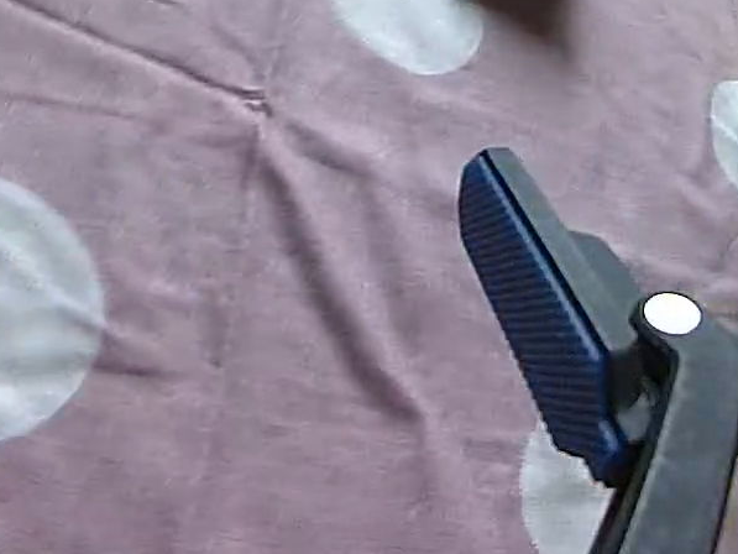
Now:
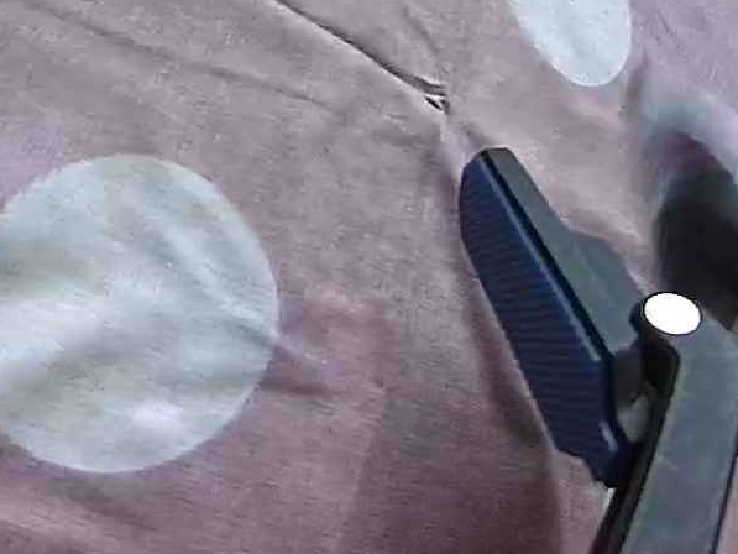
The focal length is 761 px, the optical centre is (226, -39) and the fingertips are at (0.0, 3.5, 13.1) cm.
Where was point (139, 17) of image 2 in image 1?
out of view
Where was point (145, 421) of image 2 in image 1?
out of view
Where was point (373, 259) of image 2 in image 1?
[200, 250]
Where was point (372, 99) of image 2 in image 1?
[187, 109]
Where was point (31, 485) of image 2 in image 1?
out of view
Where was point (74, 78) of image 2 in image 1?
out of view
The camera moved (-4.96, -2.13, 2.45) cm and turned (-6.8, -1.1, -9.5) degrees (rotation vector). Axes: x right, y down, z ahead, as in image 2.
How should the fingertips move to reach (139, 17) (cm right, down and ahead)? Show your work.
In image 1: out of view, so can't triangulate
Depth ≈ 17.3 cm
Right of the camera = (x − centre x) × depth / focal length = (139 − 226) × 17.3 / 761 = -2.0 cm
Down from the camera = (y − centre y) × depth / focal length = (17 − (-39)) × 17.3 / 761 = 1.3 cm
From the fingertips = (right, down, depth) − fingertips = (-2.0, 1.3, 17.3) − (0.0, 3.5, 13.1) = (-2.0, -2.2, 4.2) cm
Between the fingers? no
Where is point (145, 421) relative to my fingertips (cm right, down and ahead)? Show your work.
In image 1: out of view, so can't triangulate
Depth ≈ 13.3 cm
Right of the camera ≈ -1.6 cm
Down from the camera ≈ 9.3 cm
From the fingertips = (right, down, depth) − fingertips = (-1.6, 9.3, 13.3) − (0.0, 3.5, 13.1) = (-1.6, 5.8, 0.2) cm
Between the fingers? no
